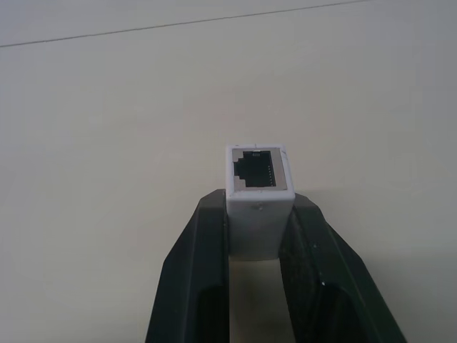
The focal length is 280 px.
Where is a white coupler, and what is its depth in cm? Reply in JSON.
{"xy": [260, 193], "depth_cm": 7.3}
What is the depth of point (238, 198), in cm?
7.3
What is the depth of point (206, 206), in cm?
7.6
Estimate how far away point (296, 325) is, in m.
0.07
